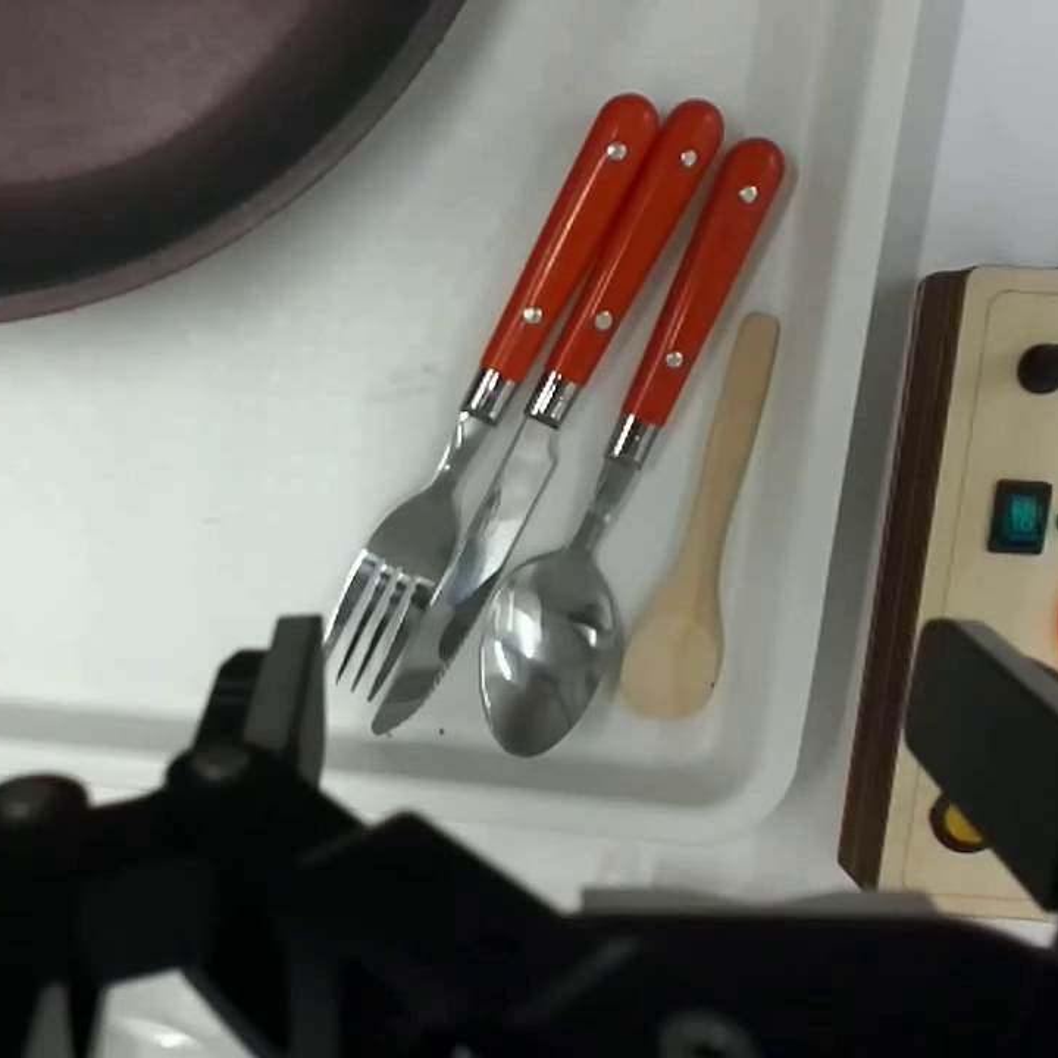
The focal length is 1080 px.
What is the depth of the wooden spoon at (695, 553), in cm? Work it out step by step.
Actual size ≈ 12.7 cm
Edge pixels: (659, 720), (749, 314)
Size in pixels = sqrt((749 - 659)^2 + (720 - 314)^2) = 416 px
Distance = focal length * actual size / size in pixels = 1080 * 12.7 / 416 = 33.0 cm
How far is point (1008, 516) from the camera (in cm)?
30.1
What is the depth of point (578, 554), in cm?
33.0
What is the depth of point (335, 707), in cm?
34.5
